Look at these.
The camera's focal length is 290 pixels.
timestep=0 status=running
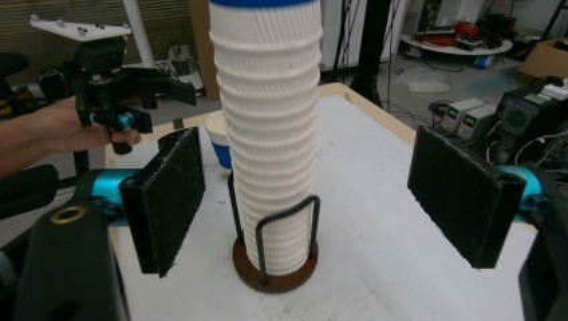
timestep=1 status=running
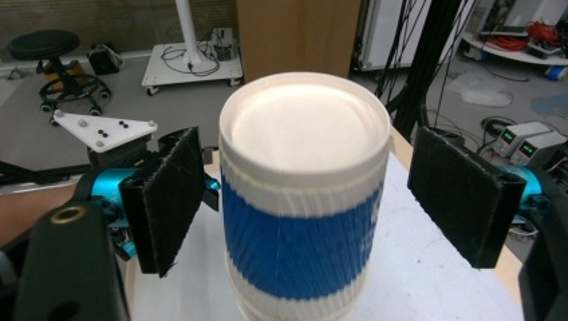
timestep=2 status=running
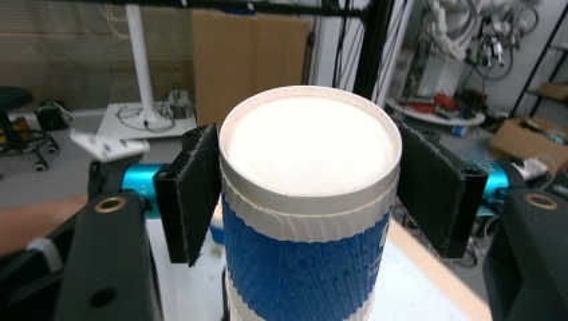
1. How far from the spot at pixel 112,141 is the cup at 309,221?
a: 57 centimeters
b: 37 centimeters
b
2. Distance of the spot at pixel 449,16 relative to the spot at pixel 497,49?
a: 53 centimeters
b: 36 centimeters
a
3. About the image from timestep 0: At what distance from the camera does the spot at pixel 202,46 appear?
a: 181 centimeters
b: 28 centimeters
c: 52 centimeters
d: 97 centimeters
a
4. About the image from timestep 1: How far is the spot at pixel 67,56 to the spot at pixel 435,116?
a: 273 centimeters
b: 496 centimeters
a
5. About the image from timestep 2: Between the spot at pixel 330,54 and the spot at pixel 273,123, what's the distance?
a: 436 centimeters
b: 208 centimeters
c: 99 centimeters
b
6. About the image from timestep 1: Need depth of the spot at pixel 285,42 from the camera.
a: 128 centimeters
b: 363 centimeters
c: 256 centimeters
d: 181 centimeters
d
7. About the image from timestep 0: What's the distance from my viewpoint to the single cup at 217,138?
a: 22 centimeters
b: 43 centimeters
b
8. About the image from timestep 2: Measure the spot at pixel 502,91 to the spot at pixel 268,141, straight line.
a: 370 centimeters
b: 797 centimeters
a
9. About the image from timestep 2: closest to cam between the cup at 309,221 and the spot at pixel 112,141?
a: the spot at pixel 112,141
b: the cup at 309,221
b
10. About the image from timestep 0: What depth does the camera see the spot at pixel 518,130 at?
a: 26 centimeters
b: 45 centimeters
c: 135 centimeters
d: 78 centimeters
c
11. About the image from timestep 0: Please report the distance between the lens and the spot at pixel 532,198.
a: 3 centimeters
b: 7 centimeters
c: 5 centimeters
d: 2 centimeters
b
